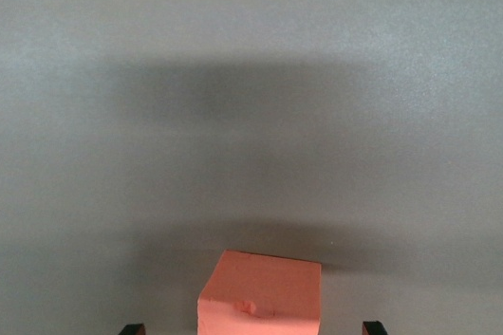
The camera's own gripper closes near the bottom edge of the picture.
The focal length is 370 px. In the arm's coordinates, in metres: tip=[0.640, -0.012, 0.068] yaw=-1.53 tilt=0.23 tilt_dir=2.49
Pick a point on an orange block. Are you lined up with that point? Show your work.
Orange block: at (259, 307)
Where the gripper would land: (267, 290)
Error right in the picture ~ -0.002 m
Error up in the picture ~ -0.004 m
Picture right, in the arm's axes = (cos(yaw), sin(yaw)) = (cos(-1.53), sin(-1.53)) = (0.041, -0.999)
Picture up, in the arm's axes = (-sin(yaw), cos(yaw)) = (0.999, 0.041)
Move = error right * picture right + error up * picture up = -0.002 * (0.041, -0.999) + (-0.004) * (0.999, 0.041) = (-0.004, 0.002) m
Target = tip + move = (0.640, -0.012) + (-0.004, 0.002) = (0.636, -0.010) m
Length of the move = sqrt((-0.004)**2 + 0.002**2) = 0.004 m
Lined up (within 0.02 m)? 0.004 < 0.02, so yes
